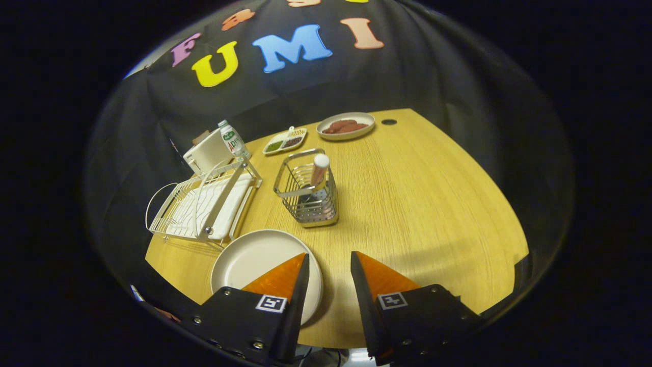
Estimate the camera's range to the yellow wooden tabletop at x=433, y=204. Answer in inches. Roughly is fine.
Approximately 9 in.
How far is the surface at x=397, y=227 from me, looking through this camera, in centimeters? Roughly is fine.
Close to 23 cm.
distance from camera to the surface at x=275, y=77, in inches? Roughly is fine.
23 in or so.
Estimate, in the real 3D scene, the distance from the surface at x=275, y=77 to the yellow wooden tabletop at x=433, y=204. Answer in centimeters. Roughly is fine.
It comes to 85 cm.
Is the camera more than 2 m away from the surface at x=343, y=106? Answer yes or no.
No.
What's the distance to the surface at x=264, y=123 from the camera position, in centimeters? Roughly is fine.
Looks like 76 cm.
